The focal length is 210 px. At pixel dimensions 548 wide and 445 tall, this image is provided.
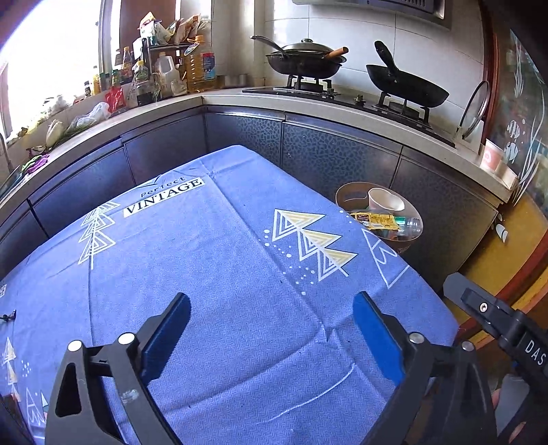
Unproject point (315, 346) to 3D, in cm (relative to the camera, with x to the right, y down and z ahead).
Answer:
(4.7, 11.6, 19.5)

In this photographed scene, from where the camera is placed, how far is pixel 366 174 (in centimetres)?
56.0

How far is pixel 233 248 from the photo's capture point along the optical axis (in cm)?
28.0

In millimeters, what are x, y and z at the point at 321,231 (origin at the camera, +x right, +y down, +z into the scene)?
(74, -5, 304)

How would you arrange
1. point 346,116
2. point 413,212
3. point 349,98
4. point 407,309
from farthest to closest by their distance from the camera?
point 349,98, point 346,116, point 413,212, point 407,309

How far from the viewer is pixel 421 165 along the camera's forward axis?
1.453 feet

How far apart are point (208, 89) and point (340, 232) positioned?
1037mm

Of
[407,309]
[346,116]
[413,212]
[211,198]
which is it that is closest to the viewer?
[407,309]

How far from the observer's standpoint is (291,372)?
0.177m

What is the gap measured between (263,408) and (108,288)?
0.246m

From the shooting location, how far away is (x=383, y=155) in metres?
0.496

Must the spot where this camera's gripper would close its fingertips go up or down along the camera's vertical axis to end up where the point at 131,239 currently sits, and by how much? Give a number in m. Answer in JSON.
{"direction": "up", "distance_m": 0.029}

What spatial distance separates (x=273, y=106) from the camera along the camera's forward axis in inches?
22.89

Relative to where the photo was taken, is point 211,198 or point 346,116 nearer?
point 211,198

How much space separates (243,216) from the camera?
32.4 centimetres

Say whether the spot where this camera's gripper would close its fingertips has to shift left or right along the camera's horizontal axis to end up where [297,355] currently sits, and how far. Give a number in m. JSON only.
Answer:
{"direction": "right", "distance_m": 0.027}

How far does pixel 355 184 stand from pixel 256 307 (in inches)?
15.77

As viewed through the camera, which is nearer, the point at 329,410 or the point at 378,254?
the point at 329,410

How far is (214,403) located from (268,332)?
0.315 ft

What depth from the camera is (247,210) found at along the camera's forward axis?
13.09 inches

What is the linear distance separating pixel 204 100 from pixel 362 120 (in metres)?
0.618

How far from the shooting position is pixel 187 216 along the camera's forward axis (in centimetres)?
32.3

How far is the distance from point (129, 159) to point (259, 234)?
24.04 inches

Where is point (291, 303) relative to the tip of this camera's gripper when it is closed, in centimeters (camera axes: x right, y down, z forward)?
(2.4, 4.1, 9.8)

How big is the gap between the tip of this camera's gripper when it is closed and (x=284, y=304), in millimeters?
107

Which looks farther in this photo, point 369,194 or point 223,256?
point 369,194

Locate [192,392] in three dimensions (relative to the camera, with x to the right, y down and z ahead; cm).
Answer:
(-7.7, 15.3, 15.4)
